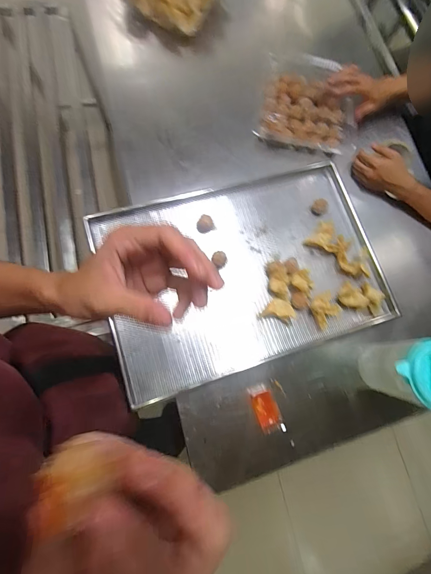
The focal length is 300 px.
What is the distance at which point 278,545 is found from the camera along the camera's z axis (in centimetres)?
187.7

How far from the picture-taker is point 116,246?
0.831ft

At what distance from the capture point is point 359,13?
1448 mm

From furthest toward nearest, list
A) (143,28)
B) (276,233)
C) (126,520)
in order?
(143,28) > (276,233) > (126,520)

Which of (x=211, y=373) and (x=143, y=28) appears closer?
(x=211, y=373)

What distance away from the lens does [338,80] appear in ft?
2.377

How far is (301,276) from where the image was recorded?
0.693 m

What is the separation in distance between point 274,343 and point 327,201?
37.3cm

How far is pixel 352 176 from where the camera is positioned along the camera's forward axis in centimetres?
77.3

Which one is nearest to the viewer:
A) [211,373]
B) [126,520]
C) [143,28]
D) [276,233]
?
[126,520]

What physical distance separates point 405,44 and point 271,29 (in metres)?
1.224

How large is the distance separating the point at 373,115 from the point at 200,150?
495mm

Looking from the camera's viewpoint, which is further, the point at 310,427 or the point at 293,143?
the point at 293,143

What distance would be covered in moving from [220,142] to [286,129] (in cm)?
17.0

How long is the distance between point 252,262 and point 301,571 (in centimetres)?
197.1

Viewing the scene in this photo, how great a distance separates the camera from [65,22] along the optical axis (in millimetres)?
1159

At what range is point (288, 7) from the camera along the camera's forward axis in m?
0.986

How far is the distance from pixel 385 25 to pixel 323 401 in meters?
2.025

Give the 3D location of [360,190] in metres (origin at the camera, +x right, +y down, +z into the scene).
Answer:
(0.408, -0.270, 0.802)

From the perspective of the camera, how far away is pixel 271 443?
2.152ft

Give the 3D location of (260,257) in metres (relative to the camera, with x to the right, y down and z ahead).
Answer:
(0.111, -0.071, 0.708)

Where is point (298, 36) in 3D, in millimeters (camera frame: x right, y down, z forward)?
(323, -959, 1082)

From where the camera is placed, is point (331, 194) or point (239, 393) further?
point (331, 194)
